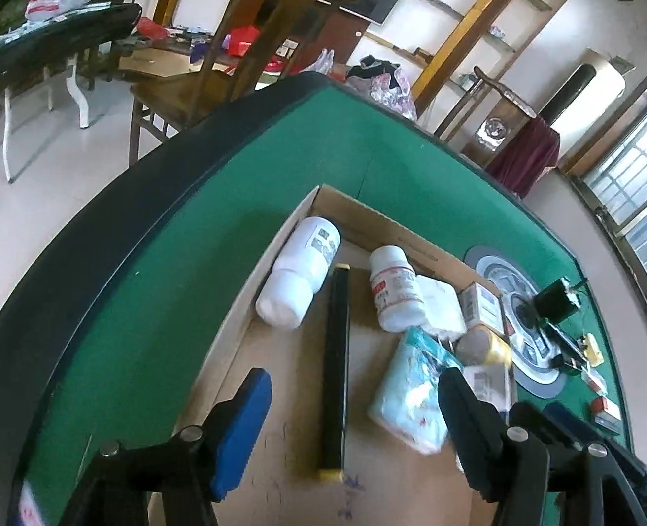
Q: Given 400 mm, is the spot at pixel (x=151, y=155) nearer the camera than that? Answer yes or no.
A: Yes
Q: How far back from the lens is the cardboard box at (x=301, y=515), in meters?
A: I'd say 0.113 m.
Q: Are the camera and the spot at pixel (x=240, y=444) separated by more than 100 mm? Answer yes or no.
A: No
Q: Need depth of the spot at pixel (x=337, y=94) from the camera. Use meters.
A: I'd say 0.524 m.
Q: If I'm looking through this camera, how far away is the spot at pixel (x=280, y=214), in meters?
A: Around 0.251 m.
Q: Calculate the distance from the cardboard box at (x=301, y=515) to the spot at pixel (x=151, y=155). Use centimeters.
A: Around 29.1 cm, point to point.
